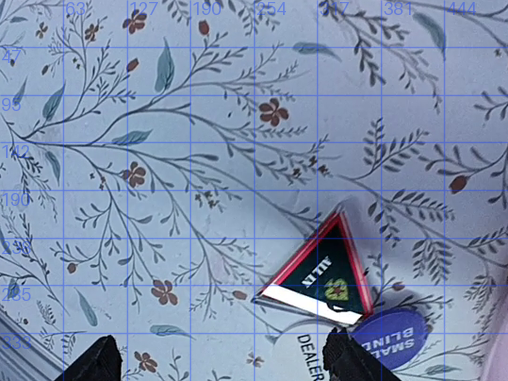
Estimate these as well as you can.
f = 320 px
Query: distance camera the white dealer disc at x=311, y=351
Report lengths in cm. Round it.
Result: The camera is separated from the white dealer disc at x=311, y=351 by 16 centimeters.
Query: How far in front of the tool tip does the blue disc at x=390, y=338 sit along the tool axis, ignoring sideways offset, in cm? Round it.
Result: The approach depth from the fingertips to the blue disc at x=390, y=338 is about 3 centimeters.
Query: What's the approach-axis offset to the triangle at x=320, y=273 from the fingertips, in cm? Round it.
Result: Counting only the direction the gripper points, the triangle at x=320, y=273 is ahead of the jaw tips by 6 centimeters.
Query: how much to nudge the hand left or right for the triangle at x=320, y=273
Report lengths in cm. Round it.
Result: The left-right offset of the triangle at x=320, y=273 with respect to the end effector is 5 centimeters to the right.
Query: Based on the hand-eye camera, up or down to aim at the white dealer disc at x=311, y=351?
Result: To line up on the white dealer disc at x=311, y=351, the camera view shows the gripper should go down.
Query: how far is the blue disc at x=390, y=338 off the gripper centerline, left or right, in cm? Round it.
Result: With respect to the gripper tips, the lateral displacement of the blue disc at x=390, y=338 is 9 centimeters to the right.
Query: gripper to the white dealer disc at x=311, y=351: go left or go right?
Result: The white dealer disc at x=311, y=351 is positioned to the gripper's right.
